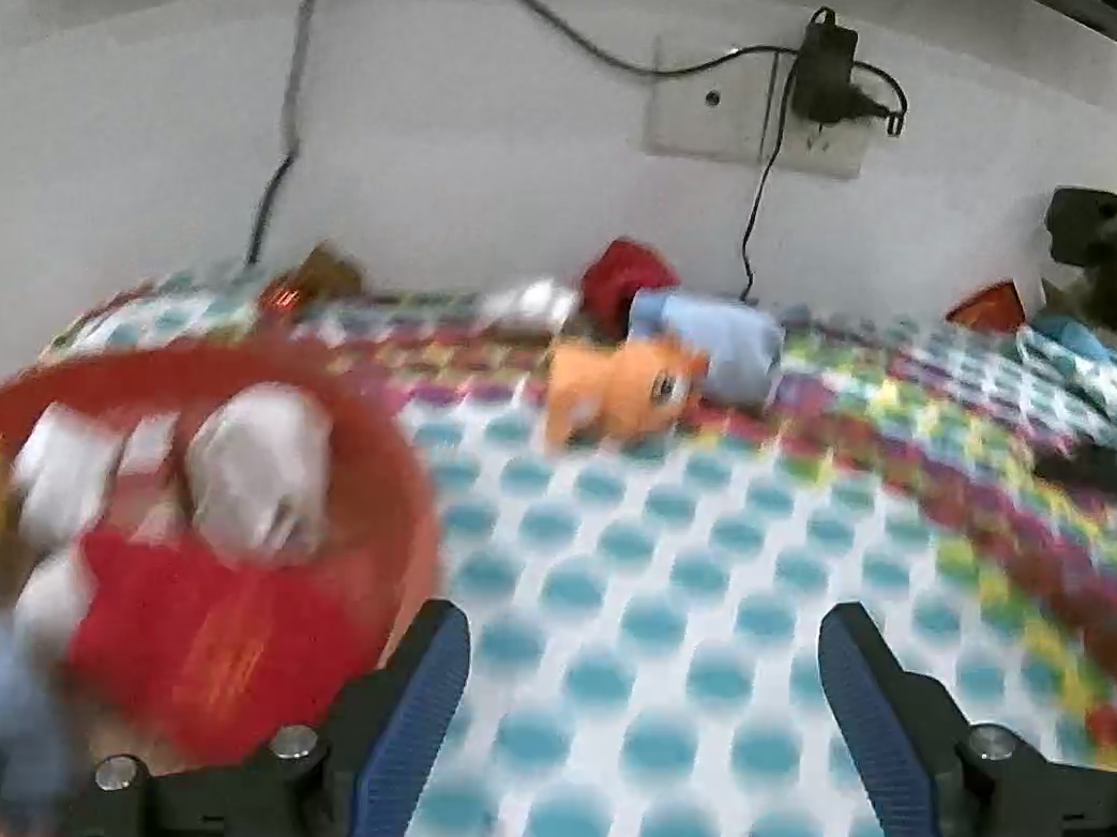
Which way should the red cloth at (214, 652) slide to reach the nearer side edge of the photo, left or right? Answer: left
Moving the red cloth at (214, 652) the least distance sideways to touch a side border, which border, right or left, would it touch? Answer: left
